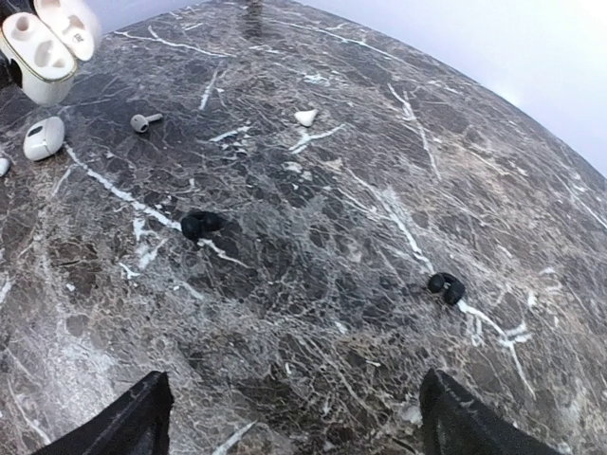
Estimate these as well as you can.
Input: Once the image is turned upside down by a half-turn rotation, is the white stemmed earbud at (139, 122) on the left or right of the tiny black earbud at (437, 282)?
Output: right
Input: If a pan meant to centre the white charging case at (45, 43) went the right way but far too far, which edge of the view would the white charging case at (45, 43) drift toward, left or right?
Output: right
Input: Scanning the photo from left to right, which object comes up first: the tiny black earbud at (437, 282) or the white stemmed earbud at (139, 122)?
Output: the white stemmed earbud
